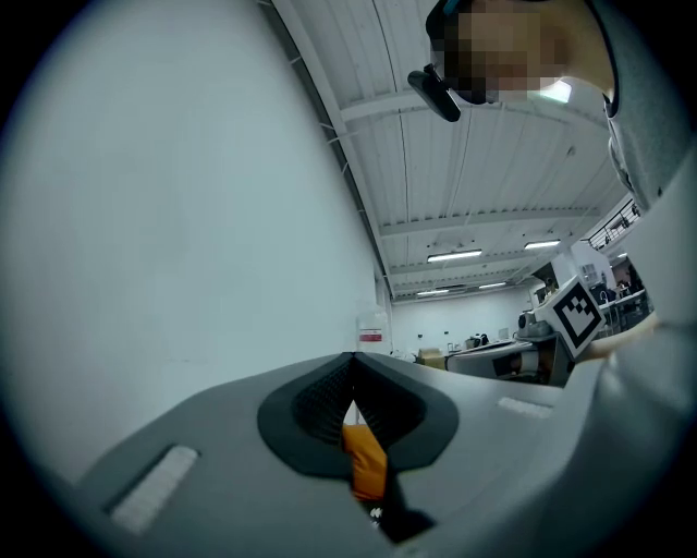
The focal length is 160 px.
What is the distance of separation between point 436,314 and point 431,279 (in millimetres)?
1194

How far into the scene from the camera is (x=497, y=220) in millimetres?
2036

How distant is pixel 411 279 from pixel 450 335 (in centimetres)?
220.9

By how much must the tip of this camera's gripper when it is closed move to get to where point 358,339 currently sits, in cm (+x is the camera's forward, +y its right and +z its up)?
(116.4, 6.4, -46.3)

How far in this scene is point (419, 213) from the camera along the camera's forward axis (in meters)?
2.285

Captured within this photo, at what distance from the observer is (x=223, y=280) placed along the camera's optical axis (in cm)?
34.7

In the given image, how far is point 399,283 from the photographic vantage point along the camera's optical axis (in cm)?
457.3

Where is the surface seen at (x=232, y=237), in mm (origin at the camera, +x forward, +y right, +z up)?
(384, -315, 103)

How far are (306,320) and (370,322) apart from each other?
72.6cm

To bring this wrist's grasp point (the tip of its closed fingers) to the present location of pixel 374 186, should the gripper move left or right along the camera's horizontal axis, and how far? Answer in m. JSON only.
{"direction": "right", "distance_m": 0.291}

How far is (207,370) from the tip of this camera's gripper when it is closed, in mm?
378

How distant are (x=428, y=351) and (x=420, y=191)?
3.821 meters

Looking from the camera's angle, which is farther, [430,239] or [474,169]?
[430,239]

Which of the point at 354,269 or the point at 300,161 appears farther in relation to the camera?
the point at 354,269

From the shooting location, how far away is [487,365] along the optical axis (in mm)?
131

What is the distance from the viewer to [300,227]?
0.723 meters

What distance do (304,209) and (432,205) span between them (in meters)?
2.072

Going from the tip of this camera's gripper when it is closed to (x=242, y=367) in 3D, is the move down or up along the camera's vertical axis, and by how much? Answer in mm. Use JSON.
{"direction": "down", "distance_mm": 184}

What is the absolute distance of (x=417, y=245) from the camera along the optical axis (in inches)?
121.81

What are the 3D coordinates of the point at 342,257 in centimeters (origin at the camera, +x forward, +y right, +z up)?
(125.2, -5.6, 13.5)

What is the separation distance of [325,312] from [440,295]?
5.079 m

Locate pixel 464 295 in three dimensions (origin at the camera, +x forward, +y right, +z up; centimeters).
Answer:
(468.2, 369.2, -66.2)

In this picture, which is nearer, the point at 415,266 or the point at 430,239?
the point at 430,239

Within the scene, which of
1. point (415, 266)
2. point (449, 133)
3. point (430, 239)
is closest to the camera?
point (449, 133)

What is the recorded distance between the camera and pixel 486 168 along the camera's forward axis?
145.1 cm

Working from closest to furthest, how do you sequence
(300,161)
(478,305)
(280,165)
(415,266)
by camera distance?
1. (280,165)
2. (300,161)
3. (415,266)
4. (478,305)

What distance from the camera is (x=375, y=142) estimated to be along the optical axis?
4.453ft
